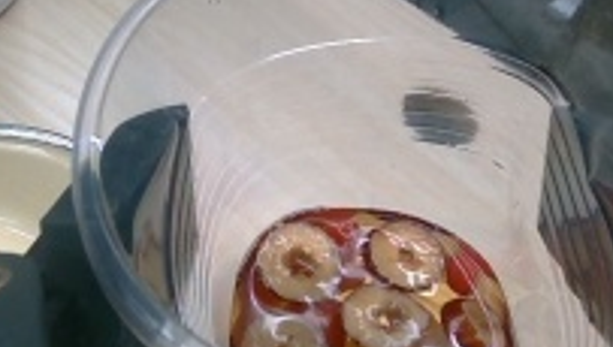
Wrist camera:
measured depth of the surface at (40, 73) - 0.362 meters
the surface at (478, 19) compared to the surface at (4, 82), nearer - The surface at (478, 19)
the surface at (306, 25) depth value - 0.149 meters
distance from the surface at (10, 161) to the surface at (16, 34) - 0.224 meters
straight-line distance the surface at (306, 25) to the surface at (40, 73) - 0.260 meters
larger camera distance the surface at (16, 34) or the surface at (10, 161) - The surface at (16, 34)
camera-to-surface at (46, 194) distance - 0.188 meters
